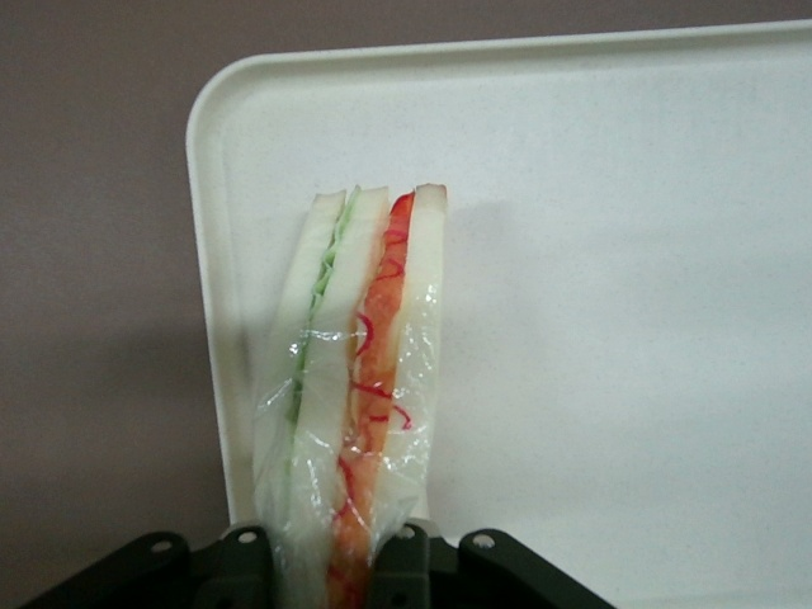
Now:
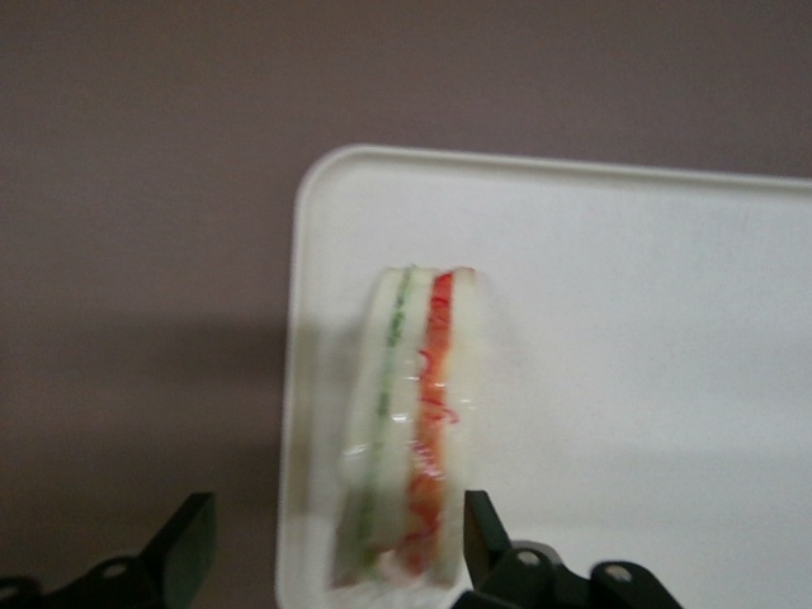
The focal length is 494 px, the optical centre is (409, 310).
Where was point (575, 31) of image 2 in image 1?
out of view
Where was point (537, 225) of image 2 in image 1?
[495, 129]
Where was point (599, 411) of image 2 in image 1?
[605, 350]
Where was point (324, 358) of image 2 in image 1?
[255, 336]
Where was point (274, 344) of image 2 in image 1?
[191, 329]
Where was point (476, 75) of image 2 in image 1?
out of view
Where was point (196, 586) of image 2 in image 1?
on the gripper
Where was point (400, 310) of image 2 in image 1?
[325, 250]
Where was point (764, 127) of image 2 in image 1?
out of view
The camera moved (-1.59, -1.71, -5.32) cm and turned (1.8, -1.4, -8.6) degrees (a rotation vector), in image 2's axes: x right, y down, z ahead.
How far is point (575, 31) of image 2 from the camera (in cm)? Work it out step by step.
Same point in image 1: out of view, so can't triangulate
Depth by eye ≈ 25.1 cm
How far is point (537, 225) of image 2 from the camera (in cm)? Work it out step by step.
Same point in image 1: (495, 129)
Lens distortion: small
Without the rotation = (495, 129) rotated by (-1.8, 1.4, 8.6) degrees = (531, 161)
Disparity in y = 161 - 225 = -64 px
Pixels from centre = 161 - 310 = -149 px
Depth = (focal length × move down - pixels from centre × move ahead) / disparity = (494 × (-1.71) - (-149) × (-5.32)) / (-64) = (-844.74 - 792.68) / (-64) = -1637.42 / (-64) = 25.6 cm
